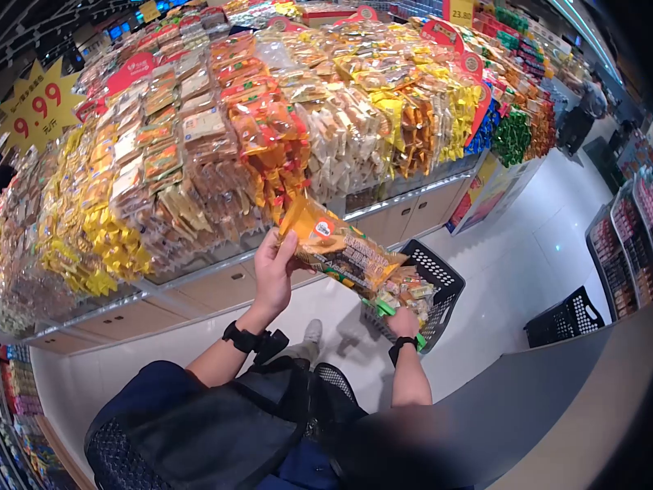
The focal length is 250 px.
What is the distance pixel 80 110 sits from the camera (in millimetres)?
641

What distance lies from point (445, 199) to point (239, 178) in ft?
3.809

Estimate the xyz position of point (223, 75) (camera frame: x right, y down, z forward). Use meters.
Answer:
(-0.341, -0.602, 0.680)

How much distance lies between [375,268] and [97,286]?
40.56 inches

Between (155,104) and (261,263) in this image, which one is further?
(155,104)

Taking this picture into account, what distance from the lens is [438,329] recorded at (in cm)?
95.4

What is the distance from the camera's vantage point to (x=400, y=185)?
3.396 feet

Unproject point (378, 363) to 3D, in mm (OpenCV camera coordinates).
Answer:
(319, 690, 1339)

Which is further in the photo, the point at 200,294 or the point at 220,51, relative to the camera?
the point at 200,294

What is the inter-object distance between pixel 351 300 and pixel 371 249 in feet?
4.074

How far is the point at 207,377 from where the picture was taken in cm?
32.5

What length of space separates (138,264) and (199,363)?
0.592 meters

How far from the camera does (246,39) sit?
75.6 cm

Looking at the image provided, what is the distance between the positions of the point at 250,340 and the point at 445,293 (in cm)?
114.1

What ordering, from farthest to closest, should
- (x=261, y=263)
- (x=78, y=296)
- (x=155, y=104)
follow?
(x=78, y=296) > (x=155, y=104) > (x=261, y=263)

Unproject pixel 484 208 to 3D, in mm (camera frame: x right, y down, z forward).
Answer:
(1107, -246, 1475)

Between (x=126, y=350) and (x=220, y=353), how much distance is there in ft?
4.938

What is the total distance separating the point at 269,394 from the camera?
31.4 cm

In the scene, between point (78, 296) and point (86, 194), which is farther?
point (78, 296)

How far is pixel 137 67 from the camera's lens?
26.72 inches

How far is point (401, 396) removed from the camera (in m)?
0.414

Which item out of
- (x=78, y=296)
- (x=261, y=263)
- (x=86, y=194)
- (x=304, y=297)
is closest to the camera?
(x=261, y=263)

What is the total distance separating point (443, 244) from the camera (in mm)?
1681
